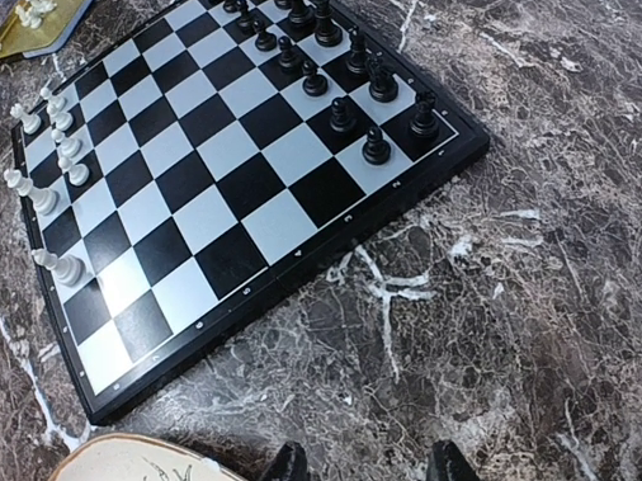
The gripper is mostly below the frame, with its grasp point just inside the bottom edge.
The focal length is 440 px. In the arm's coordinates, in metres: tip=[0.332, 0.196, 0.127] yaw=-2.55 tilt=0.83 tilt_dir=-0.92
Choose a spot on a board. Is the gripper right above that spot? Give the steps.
Board: pixel (223, 192)
Where the gripper would land: (386, 433)
Offset right in the image ~ -0.090 m
Offset up in the image ~ 0.129 m
Image right, in the arm's axes = (cos(yaw), sin(yaw)) = (cos(-2.55), sin(-2.55)) = (-0.830, -0.558)
Image up, in the arm's axes = (-sin(yaw), cos(yaw)) = (0.558, -0.830)
Move = offset right * image right + offset up * image up = -0.090 * (-0.830, -0.558) + 0.129 * (0.558, -0.830) = (0.147, -0.057) m
Goal = tip + move = (0.332, 0.196) + (0.147, -0.057) = (0.479, 0.139) m
Length of the move = sqrt(0.147**2 + (-0.057)**2) = 0.158 m
Lined up (within 0.02 m)? 0.158 >= 0.02, so no
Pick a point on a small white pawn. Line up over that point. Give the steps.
Small white pawn: pixel (66, 268)
Where the gripper would land: (386, 433)
Offset right in the image ~ -0.193 m
Offset up in the image ~ 0.083 m
Image right, in the arm's axes = (cos(yaw), sin(yaw)) = (cos(-2.55), sin(-2.55)) = (-0.830, -0.558)
Image up, in the arm's axes = (-sin(yaw), cos(yaw)) = (0.558, -0.830)
Move = offset right * image right + offset up * image up = -0.193 * (-0.830, -0.558) + 0.083 * (0.558, -0.830) = (0.207, 0.039) m
Goal = tip + move = (0.332, 0.196) + (0.207, 0.039) = (0.539, 0.235) m
Length of the move = sqrt(0.207**2 + 0.039**2) = 0.211 m
Already lined up (within 0.02 m)? 0.211 >= 0.02, so no
